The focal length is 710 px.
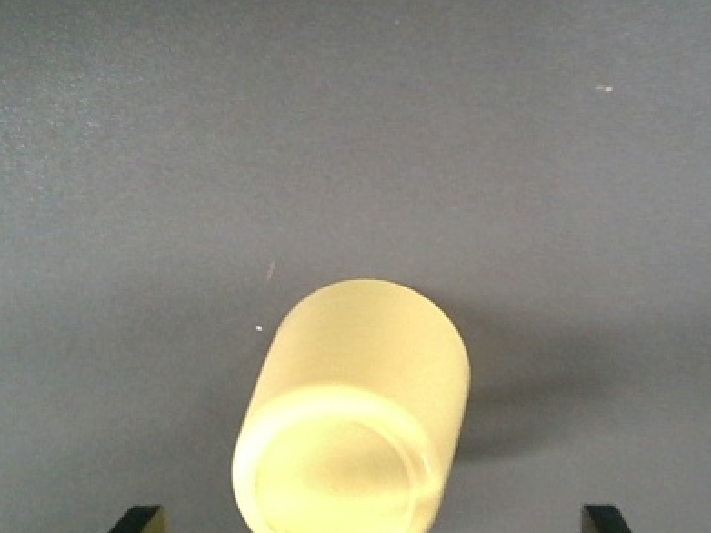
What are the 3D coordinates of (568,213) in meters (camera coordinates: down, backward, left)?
(-0.018, -0.238, -0.073)

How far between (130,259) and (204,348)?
1.62 inches

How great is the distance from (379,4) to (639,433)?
0.583ft

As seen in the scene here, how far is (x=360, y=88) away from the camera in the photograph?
0.774 feet

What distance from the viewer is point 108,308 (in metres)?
0.260

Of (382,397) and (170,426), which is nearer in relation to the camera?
(382,397)

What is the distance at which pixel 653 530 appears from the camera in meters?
0.260

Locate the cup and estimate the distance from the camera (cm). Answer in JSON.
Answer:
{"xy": [350, 426], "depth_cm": 17.3}

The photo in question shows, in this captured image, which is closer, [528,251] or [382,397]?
[382,397]

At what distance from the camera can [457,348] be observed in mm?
236

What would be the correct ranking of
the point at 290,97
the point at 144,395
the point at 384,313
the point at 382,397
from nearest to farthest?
1. the point at 382,397
2. the point at 384,313
3. the point at 290,97
4. the point at 144,395

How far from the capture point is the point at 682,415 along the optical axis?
0.250 m

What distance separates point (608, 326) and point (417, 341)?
0.080m

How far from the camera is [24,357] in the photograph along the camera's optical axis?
0.267 metres

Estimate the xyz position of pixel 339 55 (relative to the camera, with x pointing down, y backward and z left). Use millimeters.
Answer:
(-70, -235, 5)

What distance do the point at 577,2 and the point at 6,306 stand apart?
0.739 ft

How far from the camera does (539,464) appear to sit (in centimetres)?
25.8

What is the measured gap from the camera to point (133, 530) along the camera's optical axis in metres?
0.138
